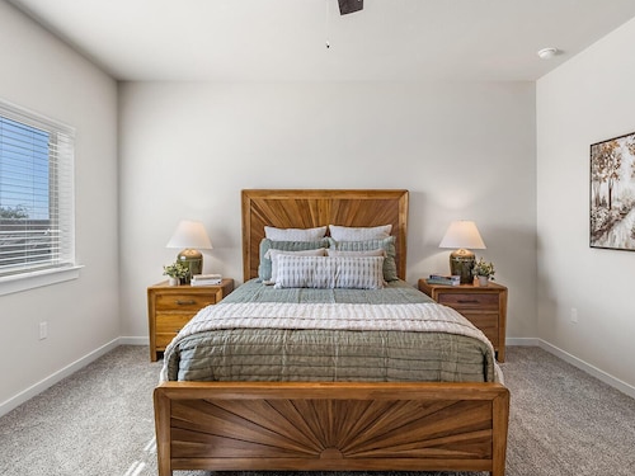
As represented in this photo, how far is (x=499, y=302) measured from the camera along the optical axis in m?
3.39

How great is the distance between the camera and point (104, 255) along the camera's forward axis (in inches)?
148

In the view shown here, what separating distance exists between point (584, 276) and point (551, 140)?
1312mm

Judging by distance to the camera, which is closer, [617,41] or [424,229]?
[617,41]

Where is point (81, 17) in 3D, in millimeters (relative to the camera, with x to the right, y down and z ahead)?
(-1597, -1502, 2773)

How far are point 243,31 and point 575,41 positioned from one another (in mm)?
2559

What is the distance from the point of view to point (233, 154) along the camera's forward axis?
3.96 metres

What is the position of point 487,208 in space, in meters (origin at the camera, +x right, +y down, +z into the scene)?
(1.71, -0.29, 3.88)

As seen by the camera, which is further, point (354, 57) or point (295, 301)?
point (354, 57)

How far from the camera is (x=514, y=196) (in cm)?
387

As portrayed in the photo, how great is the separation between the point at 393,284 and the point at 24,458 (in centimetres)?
251

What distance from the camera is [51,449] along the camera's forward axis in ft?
7.02

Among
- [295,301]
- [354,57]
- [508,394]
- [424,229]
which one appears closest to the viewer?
[508,394]

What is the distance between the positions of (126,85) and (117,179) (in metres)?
0.93

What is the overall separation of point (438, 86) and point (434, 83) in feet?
0.17

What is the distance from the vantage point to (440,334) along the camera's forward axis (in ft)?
5.98

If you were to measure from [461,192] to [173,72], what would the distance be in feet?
9.82

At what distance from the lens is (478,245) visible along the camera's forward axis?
348 centimetres

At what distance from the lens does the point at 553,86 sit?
11.7 ft

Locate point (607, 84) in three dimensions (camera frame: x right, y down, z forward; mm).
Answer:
(2211, -1167, 2902)

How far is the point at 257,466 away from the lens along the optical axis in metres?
1.75

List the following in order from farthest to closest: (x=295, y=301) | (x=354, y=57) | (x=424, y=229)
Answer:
1. (x=424, y=229)
2. (x=354, y=57)
3. (x=295, y=301)

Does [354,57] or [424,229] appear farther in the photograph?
[424,229]
